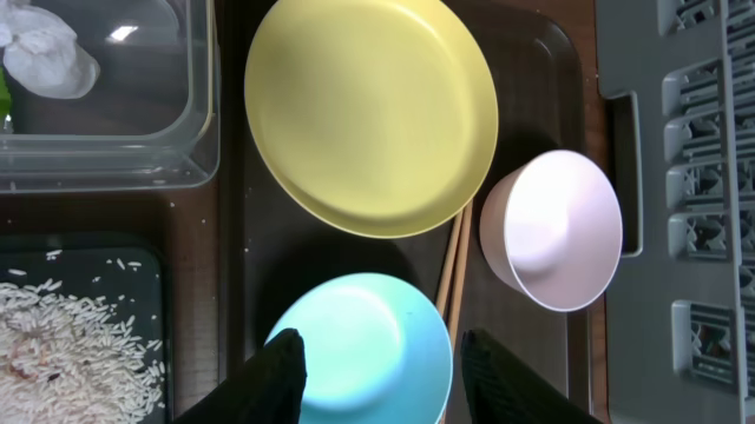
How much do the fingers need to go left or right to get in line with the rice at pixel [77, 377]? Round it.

16 centimeters left

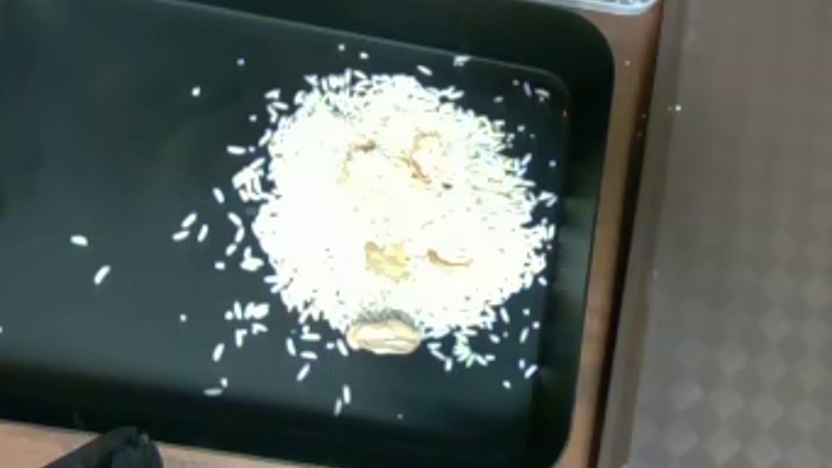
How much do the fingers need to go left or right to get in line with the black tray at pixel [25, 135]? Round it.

20 centimeters left

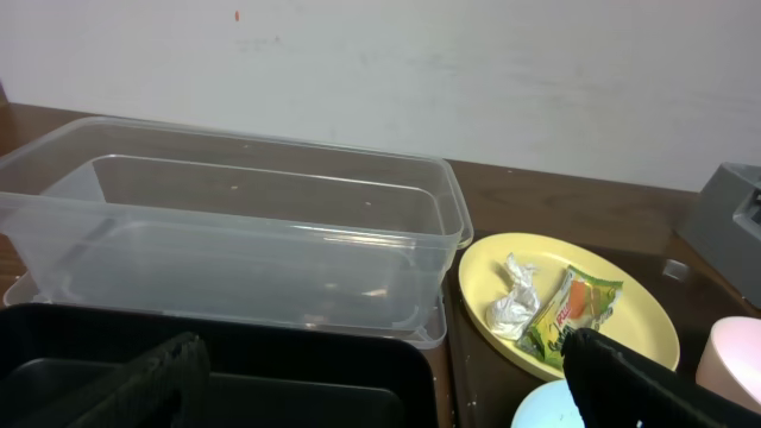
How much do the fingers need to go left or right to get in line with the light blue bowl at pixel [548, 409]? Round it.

10 centimeters right

